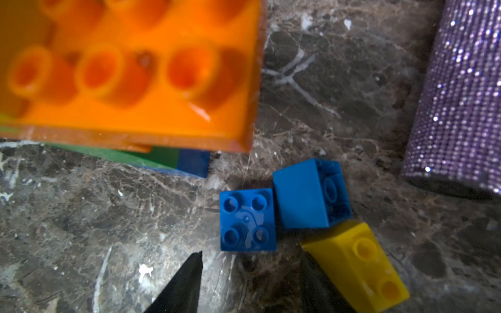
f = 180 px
1. side-to-side offset of the yellow brick at x=358, y=263 from fingertips
Give it in inches. Number only. Use signs: + is right.
2
2. Going by the picture from the wrist, should the gripper shift up or shift down to point at the blue brick at x=246, y=219?
up
